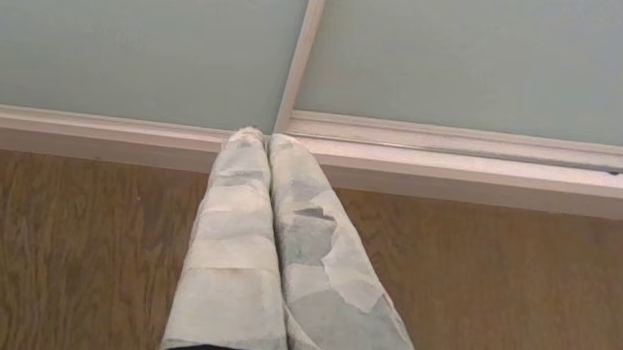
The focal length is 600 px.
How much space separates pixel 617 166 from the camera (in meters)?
0.795

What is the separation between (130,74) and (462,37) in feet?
1.108

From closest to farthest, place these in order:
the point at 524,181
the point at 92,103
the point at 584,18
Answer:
the point at 584,18, the point at 92,103, the point at 524,181

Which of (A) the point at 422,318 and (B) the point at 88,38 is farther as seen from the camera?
(A) the point at 422,318

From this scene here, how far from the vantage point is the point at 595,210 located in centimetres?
87.7

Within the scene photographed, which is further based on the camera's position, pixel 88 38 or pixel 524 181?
pixel 524 181

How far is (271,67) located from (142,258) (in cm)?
29.2

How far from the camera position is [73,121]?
2.316 ft

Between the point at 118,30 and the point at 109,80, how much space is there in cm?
9.6

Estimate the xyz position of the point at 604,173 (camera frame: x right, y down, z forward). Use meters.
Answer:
(0.357, -0.002, 0.807)

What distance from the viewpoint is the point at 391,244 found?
80.8 cm

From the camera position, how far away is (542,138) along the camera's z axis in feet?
2.414

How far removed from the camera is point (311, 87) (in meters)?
0.644

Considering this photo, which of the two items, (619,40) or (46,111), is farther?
(46,111)

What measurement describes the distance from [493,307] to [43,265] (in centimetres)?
57.2

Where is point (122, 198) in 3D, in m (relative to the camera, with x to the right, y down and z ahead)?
(-0.248, 0.031, 0.747)

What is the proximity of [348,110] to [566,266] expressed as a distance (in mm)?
395

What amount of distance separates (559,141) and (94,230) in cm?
56.7

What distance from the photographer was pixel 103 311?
67.9cm

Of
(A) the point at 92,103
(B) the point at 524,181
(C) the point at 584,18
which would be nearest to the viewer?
(C) the point at 584,18

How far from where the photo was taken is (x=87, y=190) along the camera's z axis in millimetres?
741

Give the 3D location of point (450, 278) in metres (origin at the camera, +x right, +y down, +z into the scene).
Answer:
(0.175, 0.135, 0.809)

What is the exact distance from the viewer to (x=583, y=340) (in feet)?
2.692
